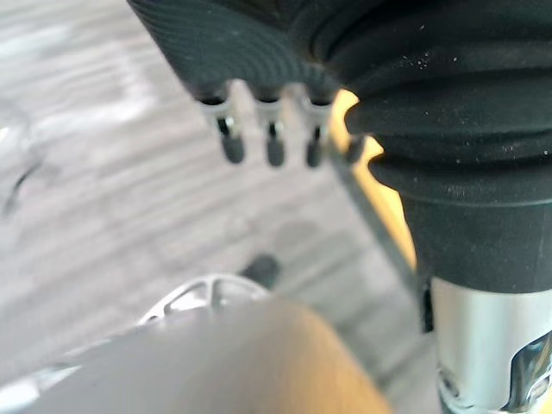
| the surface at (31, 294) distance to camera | 48.1 cm. |
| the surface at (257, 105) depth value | 13.9 cm. |
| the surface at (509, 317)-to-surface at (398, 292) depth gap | 51.4 cm. |
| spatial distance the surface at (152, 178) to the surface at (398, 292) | 60.3 cm. |
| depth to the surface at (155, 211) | 56.1 cm. |
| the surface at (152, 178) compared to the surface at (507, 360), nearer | The surface at (507, 360). |
